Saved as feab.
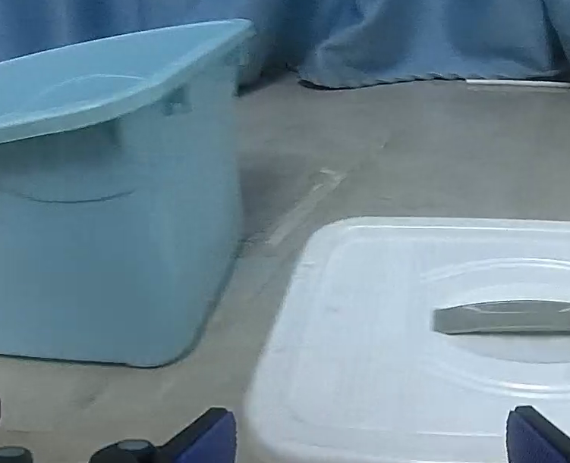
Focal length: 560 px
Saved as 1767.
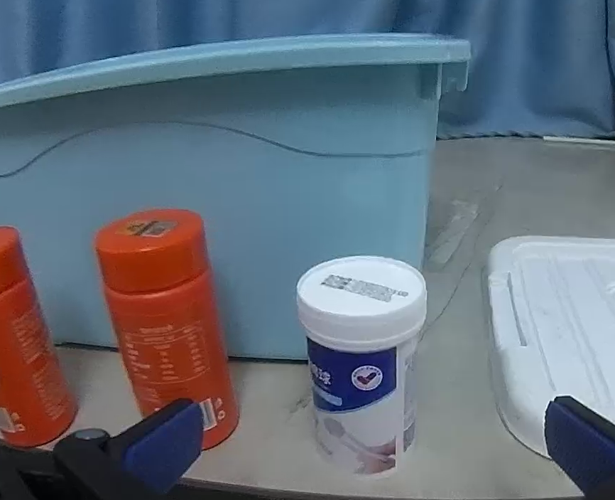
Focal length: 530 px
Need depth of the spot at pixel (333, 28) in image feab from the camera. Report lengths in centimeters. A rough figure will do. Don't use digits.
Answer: Eighty-one centimetres
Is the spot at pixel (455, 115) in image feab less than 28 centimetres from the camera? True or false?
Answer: False
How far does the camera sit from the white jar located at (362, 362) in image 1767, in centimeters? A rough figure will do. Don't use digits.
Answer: Nineteen centimetres
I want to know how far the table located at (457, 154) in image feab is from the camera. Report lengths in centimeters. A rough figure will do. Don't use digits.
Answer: Fifty-six centimetres
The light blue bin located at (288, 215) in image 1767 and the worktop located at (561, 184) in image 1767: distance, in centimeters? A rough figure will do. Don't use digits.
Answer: Forty-four centimetres
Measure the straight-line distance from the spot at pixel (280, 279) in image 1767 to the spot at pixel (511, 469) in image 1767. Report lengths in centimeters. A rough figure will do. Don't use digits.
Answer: Fourteen centimetres
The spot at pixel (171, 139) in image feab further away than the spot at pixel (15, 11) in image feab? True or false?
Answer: False
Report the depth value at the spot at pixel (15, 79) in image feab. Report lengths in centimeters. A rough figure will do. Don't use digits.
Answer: Forty-six centimetres
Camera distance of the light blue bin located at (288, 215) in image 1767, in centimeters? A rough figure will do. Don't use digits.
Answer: Twenty-four centimetres
